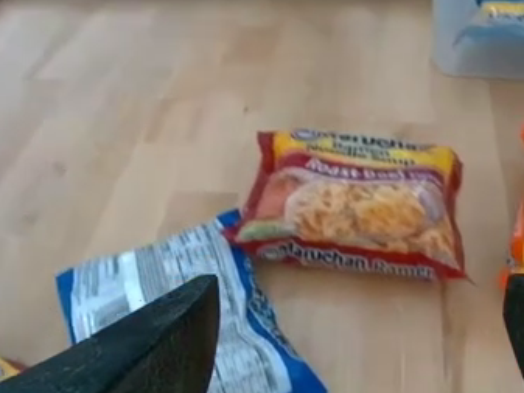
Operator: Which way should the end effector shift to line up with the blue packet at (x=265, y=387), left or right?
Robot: left
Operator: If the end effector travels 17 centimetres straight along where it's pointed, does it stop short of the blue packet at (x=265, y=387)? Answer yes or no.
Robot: no
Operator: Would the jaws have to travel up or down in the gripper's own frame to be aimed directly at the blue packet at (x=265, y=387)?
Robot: down
